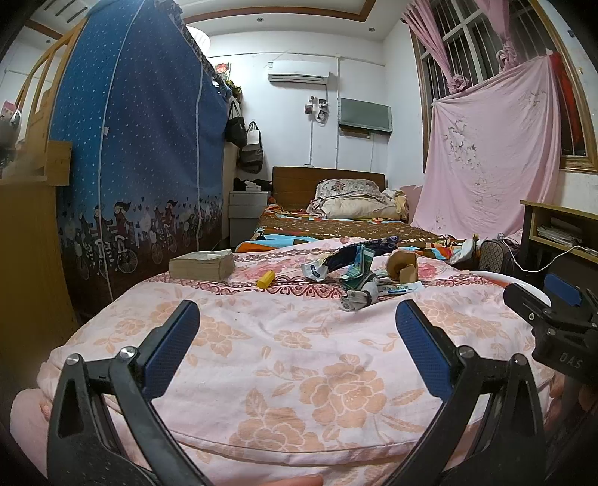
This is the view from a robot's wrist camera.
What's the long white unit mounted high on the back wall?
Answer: An air conditioner
What is the depth value of the point at (294, 418) in centimeters? Leave out the unit.
Answer: 11.1
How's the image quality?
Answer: Indoor lighting is adequate and the scene is mostly clear, with strong wide-angle distortion and dark corners.
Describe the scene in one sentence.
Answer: Black gripper jaws with blue pads face a surface covered in pale floral fabric with small items on it, in a bedroom with a bed at the back.
